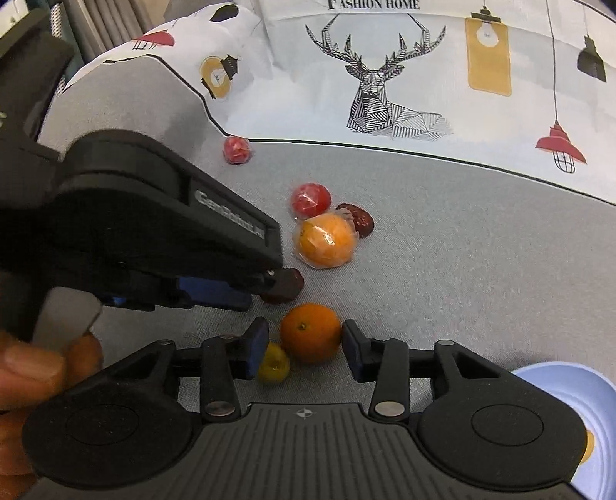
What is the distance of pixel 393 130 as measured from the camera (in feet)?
0.974

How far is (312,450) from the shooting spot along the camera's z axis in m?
0.046

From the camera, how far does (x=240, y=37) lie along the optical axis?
31.9cm

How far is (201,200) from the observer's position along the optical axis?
7.8 centimetres

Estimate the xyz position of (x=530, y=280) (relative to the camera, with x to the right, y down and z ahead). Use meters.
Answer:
(0.173, 0.017, 0.173)

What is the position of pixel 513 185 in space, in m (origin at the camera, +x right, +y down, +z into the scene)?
(0.206, -0.072, 0.225)

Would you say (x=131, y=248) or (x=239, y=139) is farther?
(x=239, y=139)

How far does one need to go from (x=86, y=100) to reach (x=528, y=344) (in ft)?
1.435

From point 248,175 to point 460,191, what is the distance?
0.217 meters

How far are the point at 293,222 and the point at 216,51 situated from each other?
261 mm

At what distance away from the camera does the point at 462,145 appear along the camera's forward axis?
0.267 m

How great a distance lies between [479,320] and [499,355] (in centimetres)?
2.9

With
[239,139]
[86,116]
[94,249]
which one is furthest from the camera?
[239,139]

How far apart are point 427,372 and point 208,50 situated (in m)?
0.396

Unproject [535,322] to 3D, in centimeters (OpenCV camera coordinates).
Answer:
(16.5, 4.6, 15.5)

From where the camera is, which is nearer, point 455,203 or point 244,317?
point 244,317

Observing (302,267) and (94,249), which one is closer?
(94,249)

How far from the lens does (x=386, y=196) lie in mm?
246

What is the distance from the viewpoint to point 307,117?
0.338 metres

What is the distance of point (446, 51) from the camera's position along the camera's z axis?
0.266 m

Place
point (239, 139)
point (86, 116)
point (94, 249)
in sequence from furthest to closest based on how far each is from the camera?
point (239, 139), point (86, 116), point (94, 249)

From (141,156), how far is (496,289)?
0.221m

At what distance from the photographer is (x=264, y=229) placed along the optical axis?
0.107 metres
